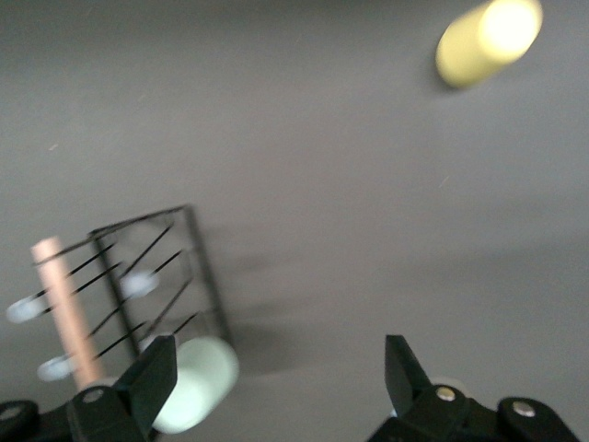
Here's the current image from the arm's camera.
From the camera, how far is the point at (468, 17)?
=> around 362 mm
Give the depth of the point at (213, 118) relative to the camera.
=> around 433 mm
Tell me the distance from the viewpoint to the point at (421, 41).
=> around 419 mm
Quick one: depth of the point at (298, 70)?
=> around 424 mm
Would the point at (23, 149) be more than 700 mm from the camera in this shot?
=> nope
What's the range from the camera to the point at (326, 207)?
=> around 455 mm
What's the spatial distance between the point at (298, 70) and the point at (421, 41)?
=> around 150 mm
